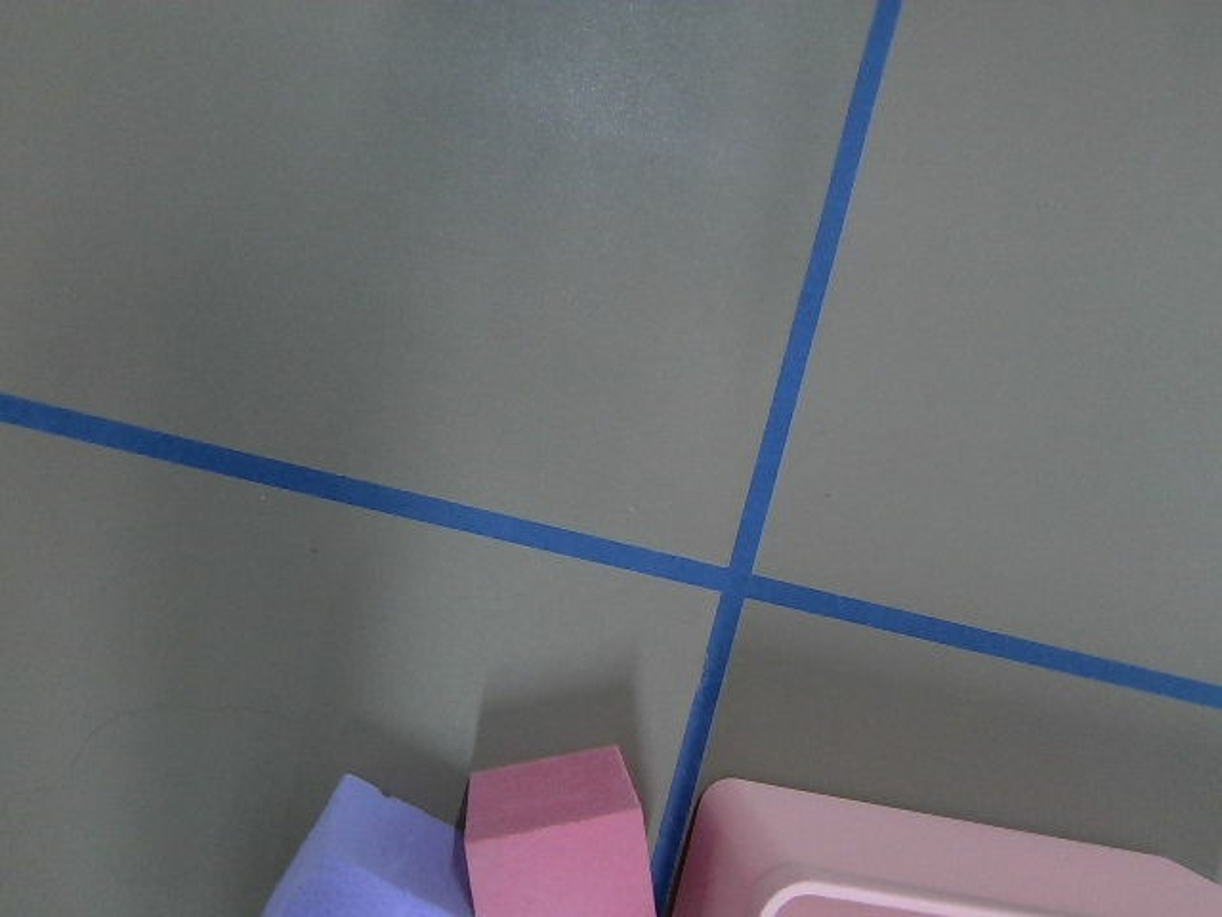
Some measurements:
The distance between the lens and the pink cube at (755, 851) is 0.290 m.
